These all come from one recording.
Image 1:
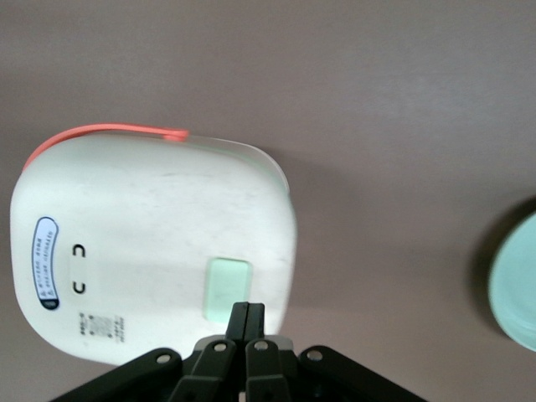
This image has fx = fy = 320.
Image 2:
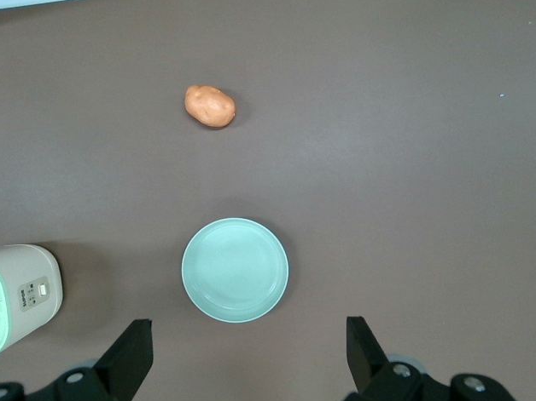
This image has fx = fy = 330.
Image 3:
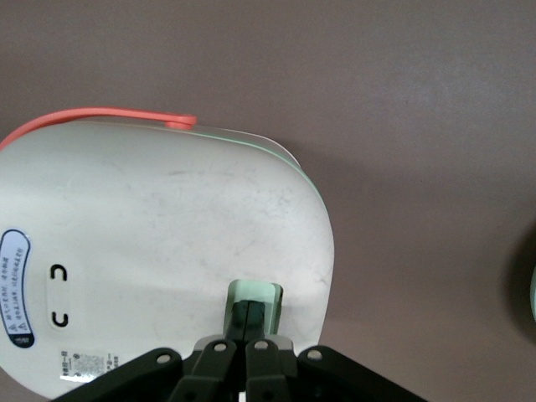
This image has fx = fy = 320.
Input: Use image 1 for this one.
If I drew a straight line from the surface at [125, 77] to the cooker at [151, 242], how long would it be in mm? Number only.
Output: 241
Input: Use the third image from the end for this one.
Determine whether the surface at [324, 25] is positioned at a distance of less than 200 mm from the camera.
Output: No
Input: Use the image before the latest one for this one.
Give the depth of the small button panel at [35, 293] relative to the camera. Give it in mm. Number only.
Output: 560
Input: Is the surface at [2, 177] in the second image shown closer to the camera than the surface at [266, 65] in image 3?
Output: No
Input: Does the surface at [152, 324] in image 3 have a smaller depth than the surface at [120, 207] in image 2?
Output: Yes
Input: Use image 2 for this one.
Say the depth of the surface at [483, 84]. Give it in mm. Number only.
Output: 608
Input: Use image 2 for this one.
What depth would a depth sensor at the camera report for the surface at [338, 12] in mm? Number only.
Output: 610
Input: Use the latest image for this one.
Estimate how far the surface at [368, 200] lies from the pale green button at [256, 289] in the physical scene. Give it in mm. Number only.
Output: 210
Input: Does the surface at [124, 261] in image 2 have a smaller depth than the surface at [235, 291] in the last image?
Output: No
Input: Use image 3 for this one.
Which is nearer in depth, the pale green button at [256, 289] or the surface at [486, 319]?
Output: pale green button at [256, 289]
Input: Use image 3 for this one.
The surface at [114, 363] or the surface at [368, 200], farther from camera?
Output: surface at [368, 200]
